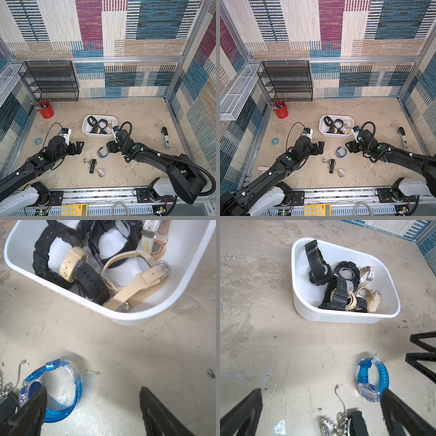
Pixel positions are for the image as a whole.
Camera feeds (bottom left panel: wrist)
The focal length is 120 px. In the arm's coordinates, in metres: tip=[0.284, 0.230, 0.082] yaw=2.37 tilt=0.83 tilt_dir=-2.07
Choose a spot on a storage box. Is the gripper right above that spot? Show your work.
Storage box: pixel (128, 317)
Going straight down, the gripper lands at: (109, 386)
Offset right in the picture: about 0.031 m
Offset up in the picture: about 0.059 m
Picture right, in the arm's axes = (cos(yaw), sin(yaw)) = (cos(2.37), sin(2.37)) = (-0.717, 0.697)
Picture up, in the arm's axes = (-sin(yaw), cos(yaw)) = (-0.697, -0.717)
Move = offset right * picture right + offset up * picture up = 0.031 * (-0.717, 0.697) + 0.059 * (-0.697, -0.717) = (-0.063, -0.021) m
Goal = tip + move = (0.284, 0.230) + (-0.063, -0.021) = (0.221, 0.209) m
Length of the move = sqrt((-0.063)^2 + (-0.021)^2) = 0.066 m
Lined up (within 0.02 m)? 0.066 >= 0.02, so no
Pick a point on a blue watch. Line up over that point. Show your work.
Blue watch: pixel (77, 388)
Going straight down, the gripper lands at: (109, 386)
Offset right in the picture: about -0.035 m
Offset up in the picture: about -0.002 m
Picture right, in the arm's axes = (cos(yaw), sin(yaw)) = (cos(2.37), sin(2.37)) = (-0.717, 0.697)
Picture up, in the arm's axes = (-sin(yaw), cos(yaw)) = (-0.697, -0.717)
Move = offset right * picture right + offset up * picture up = -0.035 * (-0.717, 0.697) + (-0.002) * (-0.697, -0.717) = (0.026, -0.023) m
Goal = tip + move = (0.284, 0.230) + (0.026, -0.023) = (0.310, 0.207) m
Length of the move = sqrt(0.026^2 + (-0.023)^2) = 0.035 m
Lined up before moving (within 0.02 m)? 0.035 >= 0.02, so no
